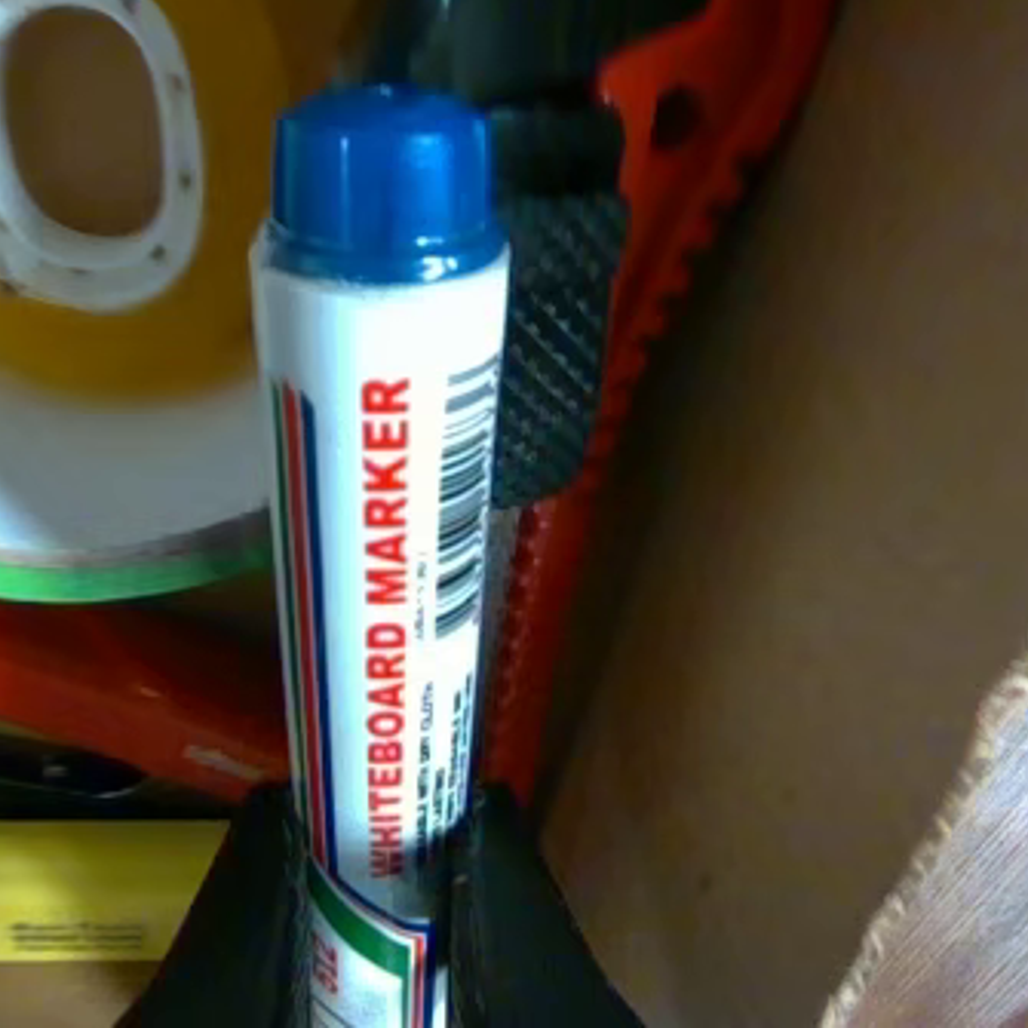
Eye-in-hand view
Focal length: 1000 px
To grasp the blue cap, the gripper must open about 1.3 centimeters.
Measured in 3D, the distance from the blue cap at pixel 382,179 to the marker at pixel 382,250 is 0.4 centimeters.
